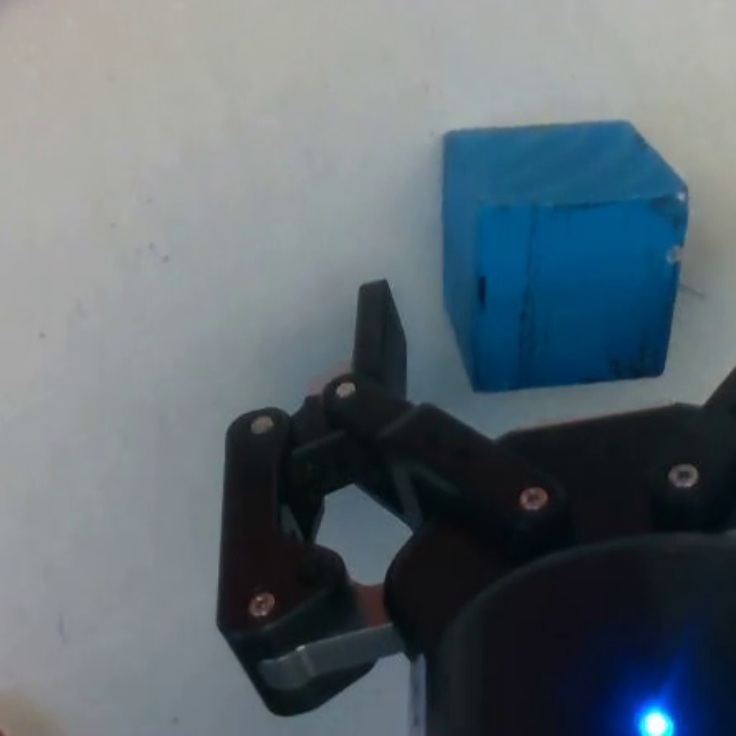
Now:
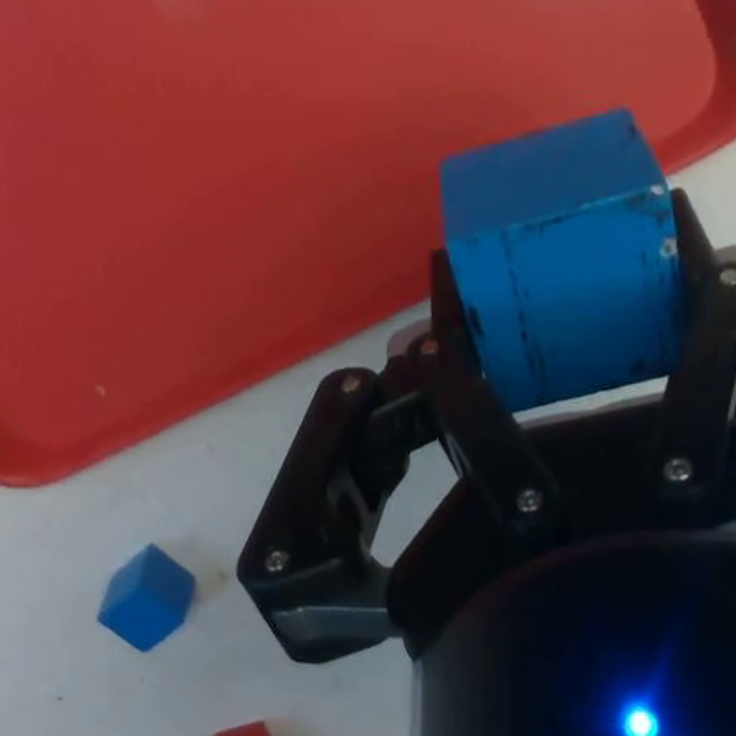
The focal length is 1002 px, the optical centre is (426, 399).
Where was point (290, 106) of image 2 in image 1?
out of view
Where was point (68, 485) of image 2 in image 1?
out of view
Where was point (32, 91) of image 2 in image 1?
out of view
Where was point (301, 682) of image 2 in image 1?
[10, 638]
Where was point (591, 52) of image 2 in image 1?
out of view
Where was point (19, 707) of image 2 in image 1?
out of view
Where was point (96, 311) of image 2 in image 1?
out of view
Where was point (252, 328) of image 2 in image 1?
out of view
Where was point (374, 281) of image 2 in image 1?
out of view
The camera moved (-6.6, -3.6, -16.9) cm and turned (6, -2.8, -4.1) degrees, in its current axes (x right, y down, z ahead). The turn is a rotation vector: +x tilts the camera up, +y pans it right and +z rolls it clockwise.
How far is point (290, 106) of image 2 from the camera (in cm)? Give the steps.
Match in image 1: out of view, so can't triangulate
Depth by eye ≈ 36.4 cm
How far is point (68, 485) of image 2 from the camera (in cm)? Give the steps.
Match in image 1: out of view, so can't triangulate
Depth by eye ≈ 44.1 cm
